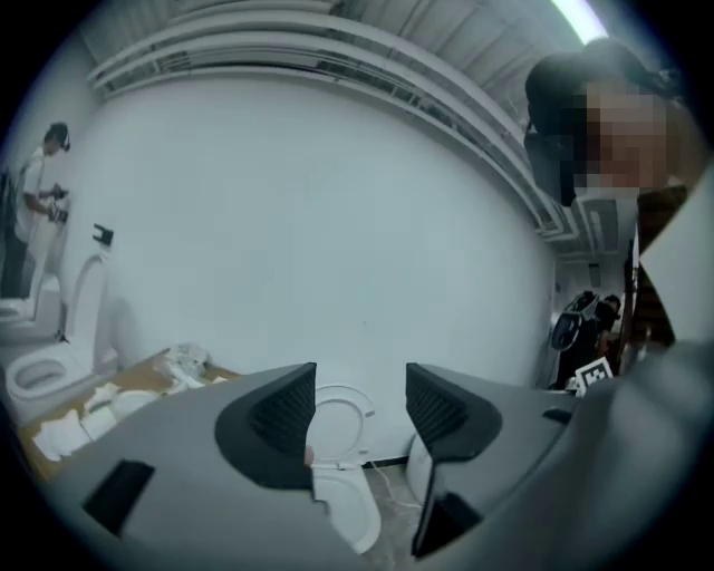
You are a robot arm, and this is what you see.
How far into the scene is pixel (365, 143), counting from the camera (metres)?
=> 0.852
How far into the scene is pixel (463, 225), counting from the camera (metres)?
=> 1.034
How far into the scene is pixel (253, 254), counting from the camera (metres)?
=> 0.690
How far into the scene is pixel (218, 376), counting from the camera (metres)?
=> 0.546
